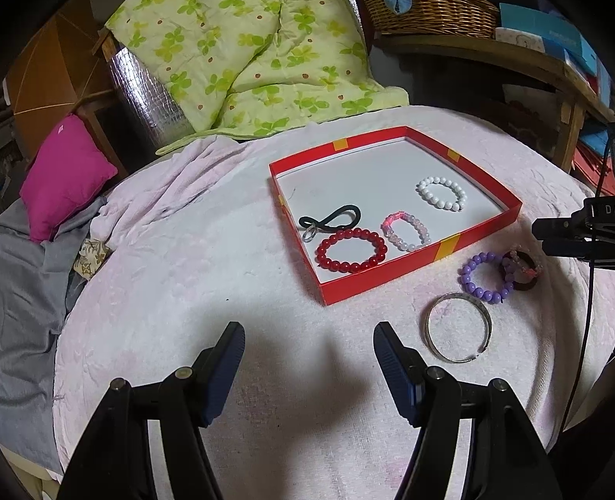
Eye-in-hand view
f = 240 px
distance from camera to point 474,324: 6.2 inches
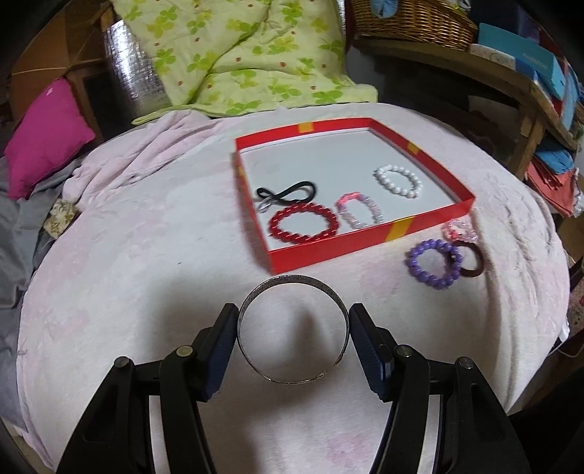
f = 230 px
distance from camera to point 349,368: 5.7 inches
